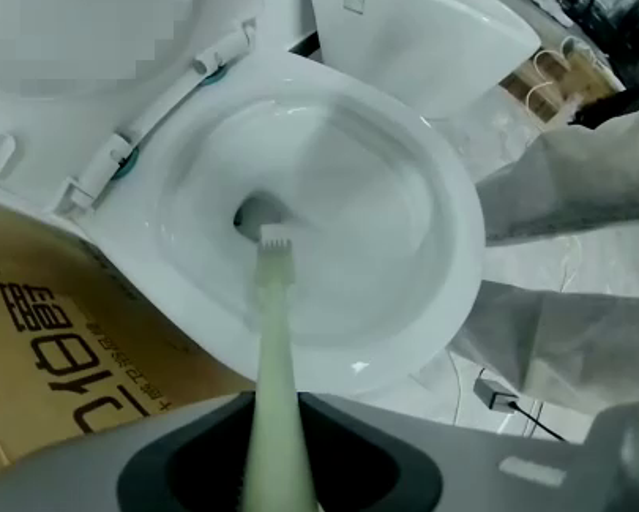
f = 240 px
Query: In this picture, how far from the camera is the bowl at [403, 169]? Use a full sentence.
Result: Looking through the camera, the bowl at [403, 169] is about 303 mm away.
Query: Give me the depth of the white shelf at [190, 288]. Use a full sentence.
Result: I can't tell, because I don't see any white shelf.
